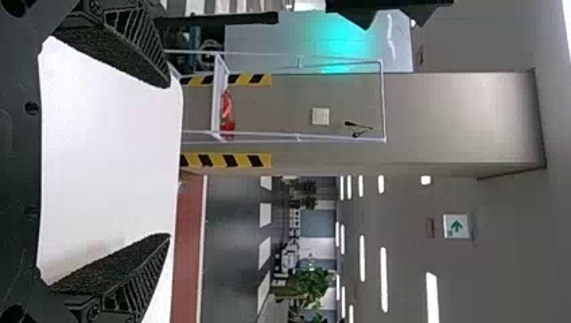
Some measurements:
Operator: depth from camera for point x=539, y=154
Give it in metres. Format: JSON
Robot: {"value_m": 1.98}
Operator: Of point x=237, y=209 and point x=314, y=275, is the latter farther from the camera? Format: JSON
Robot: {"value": true}
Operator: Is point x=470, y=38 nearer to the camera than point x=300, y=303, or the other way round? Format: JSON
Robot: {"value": "point x=470, y=38"}
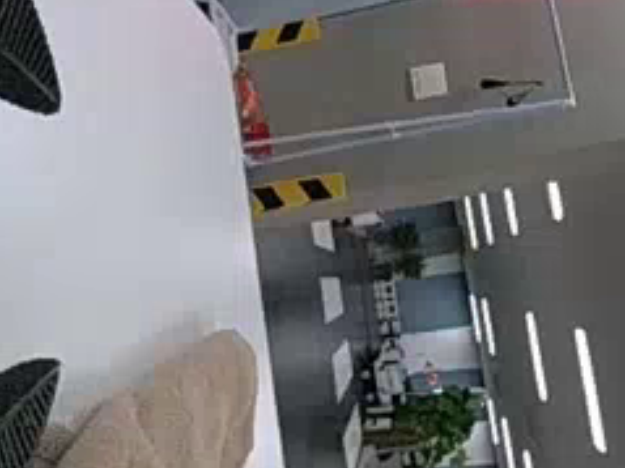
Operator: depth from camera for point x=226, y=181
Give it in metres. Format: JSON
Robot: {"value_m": 0.56}
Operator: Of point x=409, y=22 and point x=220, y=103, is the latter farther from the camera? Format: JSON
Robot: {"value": false}
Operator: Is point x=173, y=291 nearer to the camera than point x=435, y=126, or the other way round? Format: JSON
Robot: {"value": "point x=173, y=291"}
